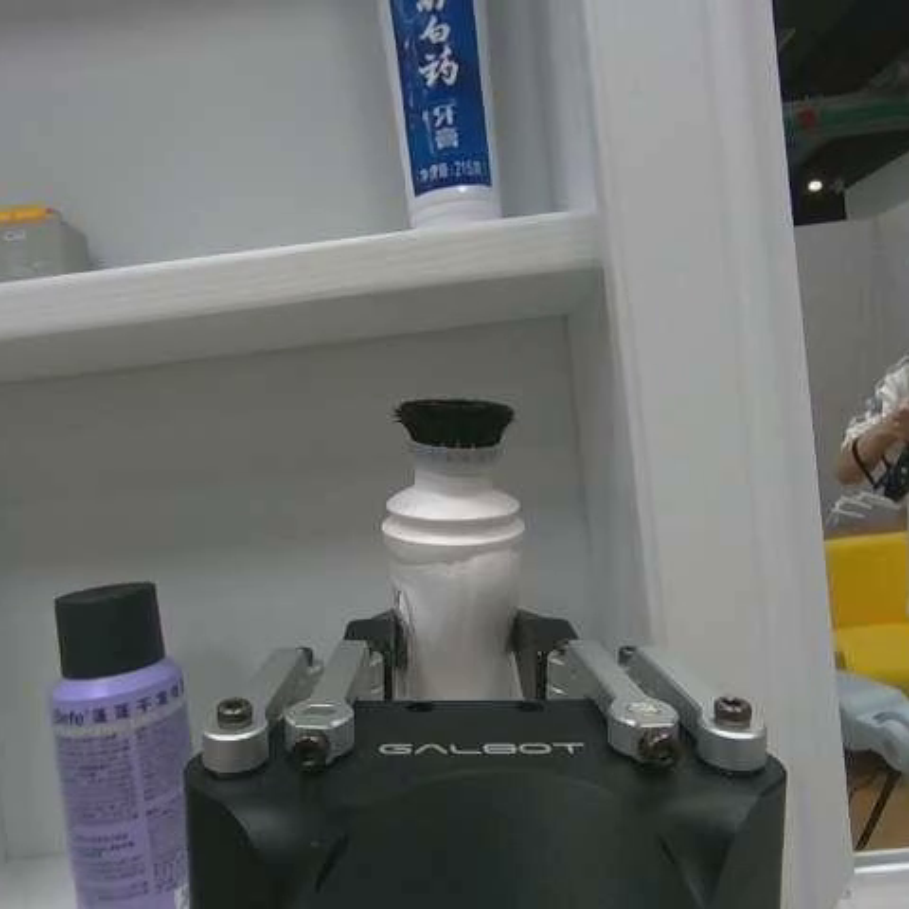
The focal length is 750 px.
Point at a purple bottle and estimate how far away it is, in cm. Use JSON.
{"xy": [120, 720], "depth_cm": 24.6}
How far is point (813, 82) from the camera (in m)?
4.57
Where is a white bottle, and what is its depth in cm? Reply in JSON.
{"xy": [451, 529], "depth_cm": 19.1}
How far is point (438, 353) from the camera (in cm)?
31.1
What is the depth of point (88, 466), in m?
0.32
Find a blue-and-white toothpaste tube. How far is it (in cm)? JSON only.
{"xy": [436, 38], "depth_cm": 25.9}
